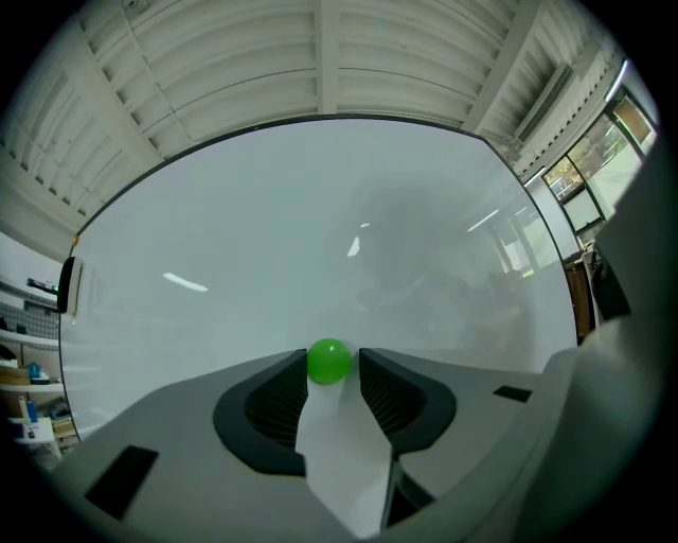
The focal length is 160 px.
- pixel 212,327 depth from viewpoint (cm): 10.7
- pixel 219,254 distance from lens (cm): 12.7
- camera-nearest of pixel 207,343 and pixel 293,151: pixel 207,343
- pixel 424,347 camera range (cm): 11.4
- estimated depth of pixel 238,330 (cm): 10.9
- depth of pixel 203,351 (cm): 10.0
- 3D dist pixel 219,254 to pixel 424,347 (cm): 19.4
